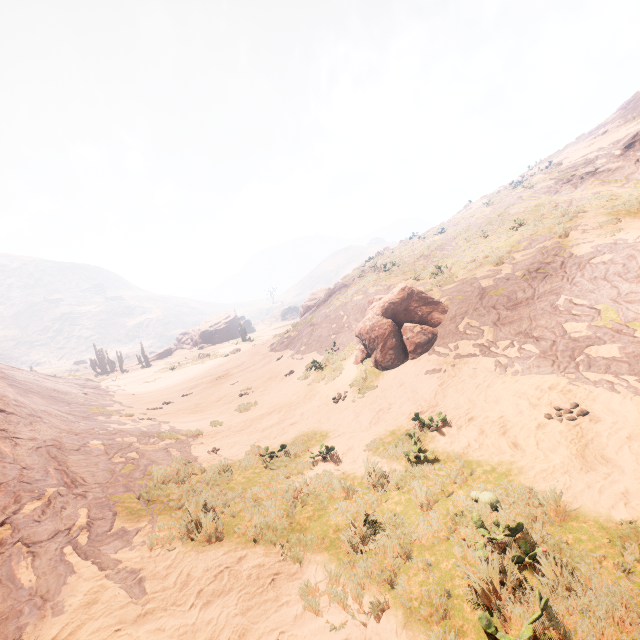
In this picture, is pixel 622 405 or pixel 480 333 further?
pixel 480 333

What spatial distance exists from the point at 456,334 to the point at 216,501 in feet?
30.2

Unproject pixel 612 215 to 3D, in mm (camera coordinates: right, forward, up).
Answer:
(10440, 11422, 3730)

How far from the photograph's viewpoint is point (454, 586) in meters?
4.10

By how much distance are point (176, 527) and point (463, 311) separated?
1117 centimetres

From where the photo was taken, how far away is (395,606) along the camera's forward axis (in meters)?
4.01

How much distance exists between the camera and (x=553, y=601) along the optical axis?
11.7 feet

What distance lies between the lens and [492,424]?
7316 mm

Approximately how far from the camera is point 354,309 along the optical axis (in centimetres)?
1925

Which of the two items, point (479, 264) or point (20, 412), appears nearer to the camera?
point (20, 412)

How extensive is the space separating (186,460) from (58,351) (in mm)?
91303

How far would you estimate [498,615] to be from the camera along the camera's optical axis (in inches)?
140

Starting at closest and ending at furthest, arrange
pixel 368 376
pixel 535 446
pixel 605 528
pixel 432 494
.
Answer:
pixel 605 528 < pixel 432 494 < pixel 535 446 < pixel 368 376

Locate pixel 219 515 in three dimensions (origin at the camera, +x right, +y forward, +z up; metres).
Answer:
(-1.93, 6.14, -3.75)

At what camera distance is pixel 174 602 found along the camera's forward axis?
4309mm

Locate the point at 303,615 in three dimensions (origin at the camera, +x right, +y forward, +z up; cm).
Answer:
(-21, 407, -376)

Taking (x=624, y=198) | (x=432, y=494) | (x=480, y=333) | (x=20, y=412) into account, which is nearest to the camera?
(x=432, y=494)

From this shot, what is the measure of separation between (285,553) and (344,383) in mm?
8092

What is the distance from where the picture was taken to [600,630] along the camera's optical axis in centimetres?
309

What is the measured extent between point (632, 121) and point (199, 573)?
30852 mm

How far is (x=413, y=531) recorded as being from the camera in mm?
5078

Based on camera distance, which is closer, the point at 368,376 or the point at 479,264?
the point at 368,376

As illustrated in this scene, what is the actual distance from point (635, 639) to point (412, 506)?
2.96 meters
